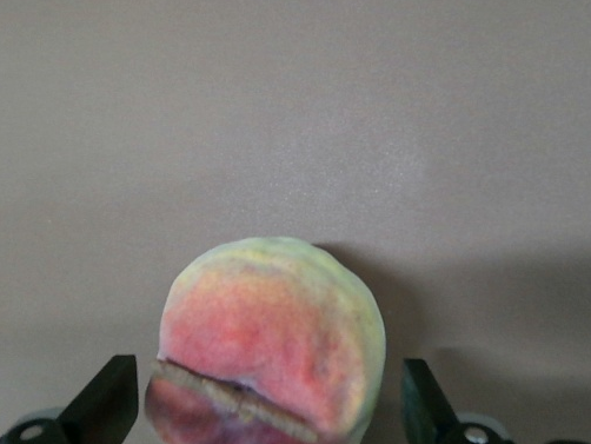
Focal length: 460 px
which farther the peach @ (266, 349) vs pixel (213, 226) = pixel (213, 226)
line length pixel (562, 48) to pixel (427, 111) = 5.2 cm
